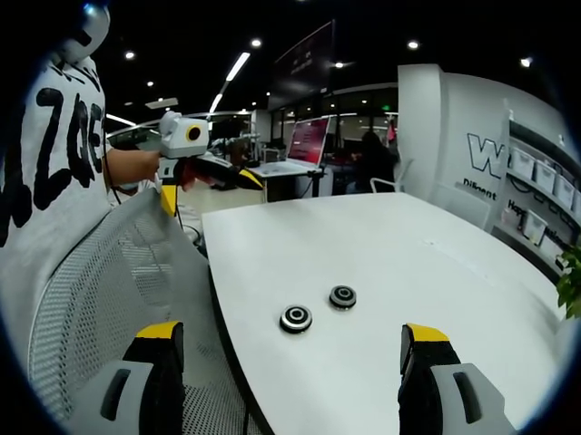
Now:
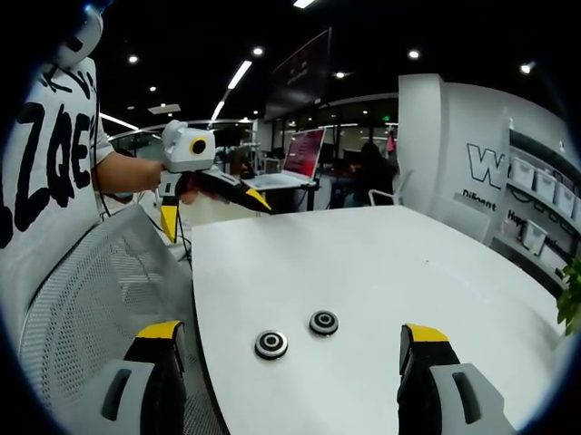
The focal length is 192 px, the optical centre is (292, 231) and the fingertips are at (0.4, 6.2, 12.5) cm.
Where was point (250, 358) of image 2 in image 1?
[275, 333]
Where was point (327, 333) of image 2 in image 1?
[346, 306]
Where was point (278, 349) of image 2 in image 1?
[303, 322]
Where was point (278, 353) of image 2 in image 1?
[304, 325]
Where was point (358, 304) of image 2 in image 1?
[371, 280]
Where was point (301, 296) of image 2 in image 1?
[316, 274]
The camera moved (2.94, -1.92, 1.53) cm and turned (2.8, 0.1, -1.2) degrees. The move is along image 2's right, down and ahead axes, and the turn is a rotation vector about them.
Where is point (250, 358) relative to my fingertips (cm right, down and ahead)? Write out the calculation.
Match in image 1: (275, 333)
Lens distortion: too large to triangulate
Depth ≈ 20.8 cm
Right of the camera ≈ -5.5 cm
Down from the camera ≈ 16.6 cm
Offset = (right, down, depth) − fingertips = (-5.5, 16.6, 20.8) − (0.4, 6.2, 12.5) = (-5.9, 10.4, 8.3) cm
Would closing now pinch that exact spot? no
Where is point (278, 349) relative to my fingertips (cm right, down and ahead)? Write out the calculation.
Match in image 1: (303, 322)
Lens distortion: too large to triangulate
Depth ≈ 21.0 cm
Right of the camera ≈ -1.8 cm
Down from the camera ≈ 14.8 cm
Offset = (right, down, depth) − fingertips = (-1.8, 14.8, 21.0) − (0.4, 6.2, 12.5) = (-2.2, 8.6, 8.5) cm
Would closing now pinch that exact spot? no
